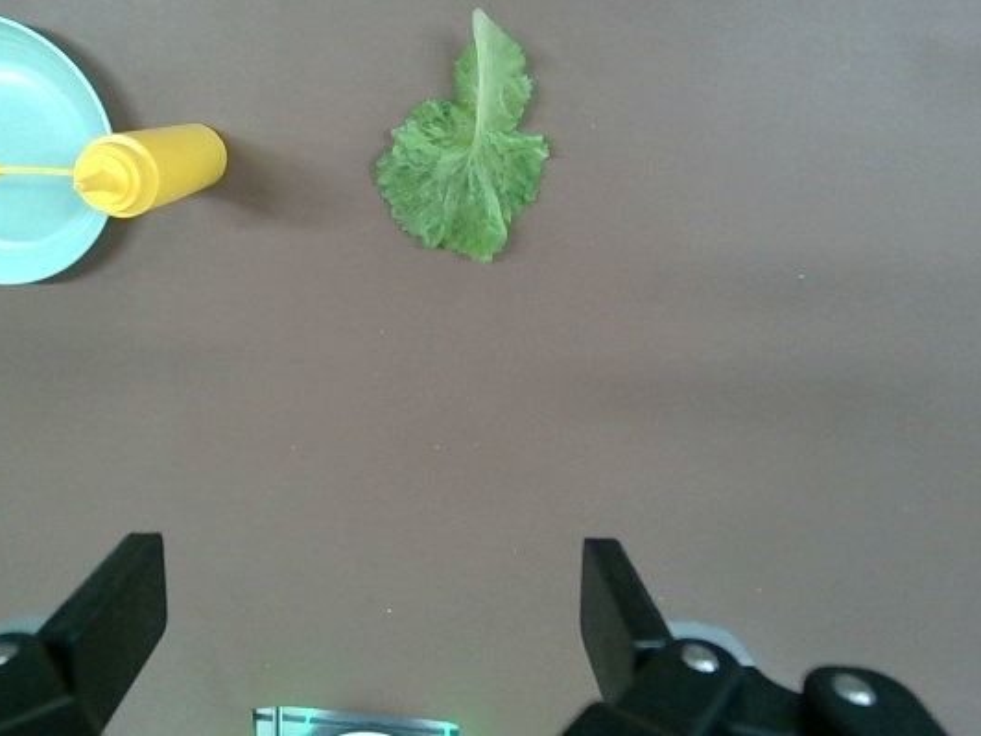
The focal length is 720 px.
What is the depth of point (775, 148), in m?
0.518
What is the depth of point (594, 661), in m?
0.137
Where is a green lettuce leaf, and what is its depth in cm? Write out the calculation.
Pixel: (463, 166)
Edge pixels: (415, 237), (526, 74)
Size in the image = sqrt((526 - 415)^2 + (237 - 74)^2) = 197 px
True size ≈ 14.3 cm
Distance = focal length * true size / size in the image = 720 * 14.3 / 197 = 52.3 cm
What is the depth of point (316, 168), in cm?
54.0
